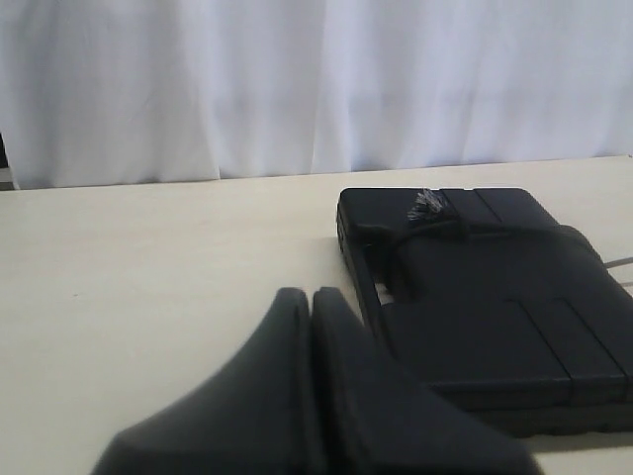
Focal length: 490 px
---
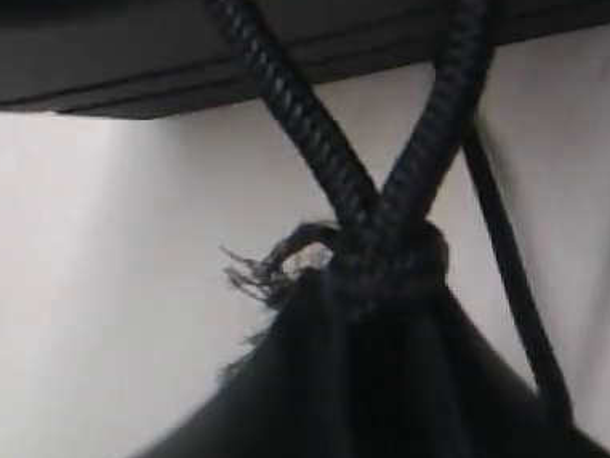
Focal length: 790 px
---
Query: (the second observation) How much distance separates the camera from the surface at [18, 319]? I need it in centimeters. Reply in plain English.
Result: Approximately 37 cm.
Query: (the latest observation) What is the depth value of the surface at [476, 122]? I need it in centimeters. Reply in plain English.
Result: It's about 29 cm away.
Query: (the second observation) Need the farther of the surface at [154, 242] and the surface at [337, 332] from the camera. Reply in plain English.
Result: The surface at [154, 242] sits farther back.
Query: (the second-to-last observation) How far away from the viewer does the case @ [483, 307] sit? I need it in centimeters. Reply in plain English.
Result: The camera is 37 cm from the case @ [483, 307].
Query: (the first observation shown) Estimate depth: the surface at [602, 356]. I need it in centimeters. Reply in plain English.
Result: That's 33 cm.
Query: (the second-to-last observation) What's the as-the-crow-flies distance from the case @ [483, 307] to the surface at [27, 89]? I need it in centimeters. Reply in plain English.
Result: It's about 54 cm.
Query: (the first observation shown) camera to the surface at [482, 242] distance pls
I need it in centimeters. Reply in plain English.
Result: The surface at [482, 242] sits about 45 cm away.
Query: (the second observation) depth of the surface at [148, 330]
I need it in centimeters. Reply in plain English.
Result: Close to 34 cm.
